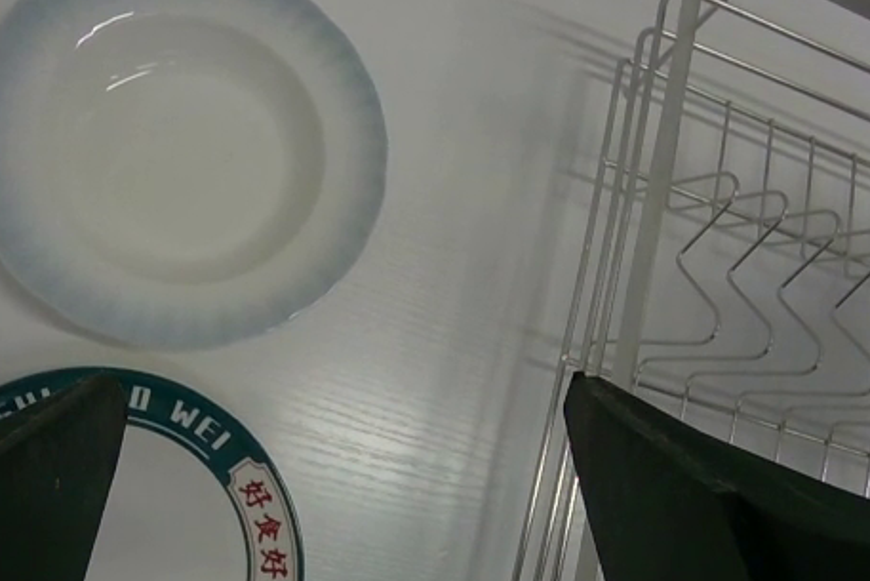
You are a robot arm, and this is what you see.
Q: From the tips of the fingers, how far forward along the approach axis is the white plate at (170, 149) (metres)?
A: I'd say 0.195 m.
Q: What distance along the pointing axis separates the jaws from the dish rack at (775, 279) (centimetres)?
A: Approximately 20.1 cm.
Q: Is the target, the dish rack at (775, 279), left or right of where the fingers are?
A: Right for the dish rack at (775, 279).
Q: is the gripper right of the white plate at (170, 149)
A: Yes
